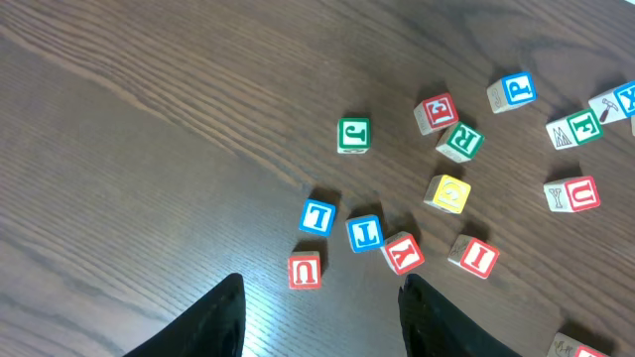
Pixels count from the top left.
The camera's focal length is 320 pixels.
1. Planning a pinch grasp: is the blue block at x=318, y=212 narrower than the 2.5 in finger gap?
Yes
